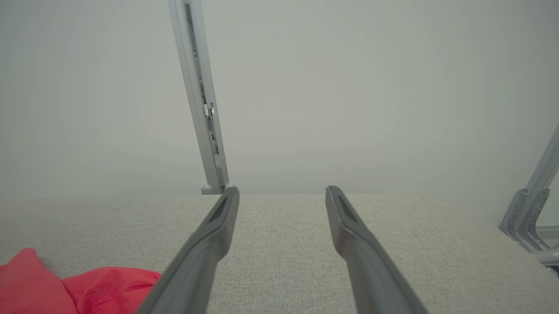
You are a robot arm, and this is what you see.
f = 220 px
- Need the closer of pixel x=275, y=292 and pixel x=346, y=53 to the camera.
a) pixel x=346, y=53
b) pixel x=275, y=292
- b
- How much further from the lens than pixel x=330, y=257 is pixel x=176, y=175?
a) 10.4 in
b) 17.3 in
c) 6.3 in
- b
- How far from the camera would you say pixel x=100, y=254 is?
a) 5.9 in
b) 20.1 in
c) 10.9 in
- c
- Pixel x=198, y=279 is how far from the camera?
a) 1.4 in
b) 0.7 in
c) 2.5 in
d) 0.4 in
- c
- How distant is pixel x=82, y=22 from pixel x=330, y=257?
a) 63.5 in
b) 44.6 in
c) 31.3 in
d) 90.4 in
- c
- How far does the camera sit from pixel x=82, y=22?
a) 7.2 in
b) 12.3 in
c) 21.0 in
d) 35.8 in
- c
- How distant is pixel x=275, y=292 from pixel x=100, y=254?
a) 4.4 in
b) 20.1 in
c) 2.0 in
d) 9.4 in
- d
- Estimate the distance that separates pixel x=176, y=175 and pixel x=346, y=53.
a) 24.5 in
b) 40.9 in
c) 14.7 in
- a
